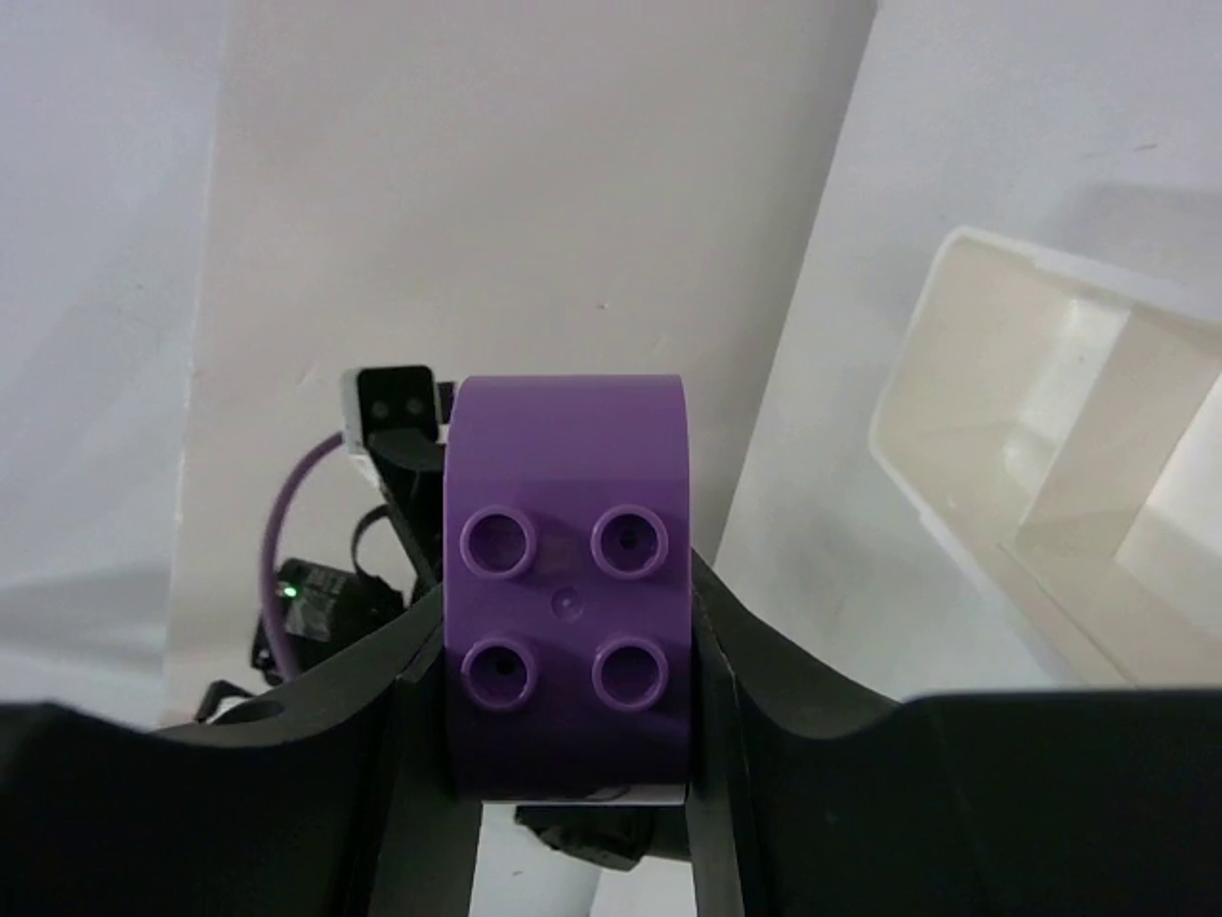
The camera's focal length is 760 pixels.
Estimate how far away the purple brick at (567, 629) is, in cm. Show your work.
Real size ≈ 5.6 cm
Edges: (567, 377), (567, 799)
Size in pixels = 799 − 377 = 422 px
Distance from the camera = focal length × real size ÷ size in pixels = 760 × 5.6 ÷ 422 = 10.1 cm
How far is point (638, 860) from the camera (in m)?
0.514
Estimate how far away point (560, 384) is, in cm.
10.5
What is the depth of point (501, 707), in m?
0.093
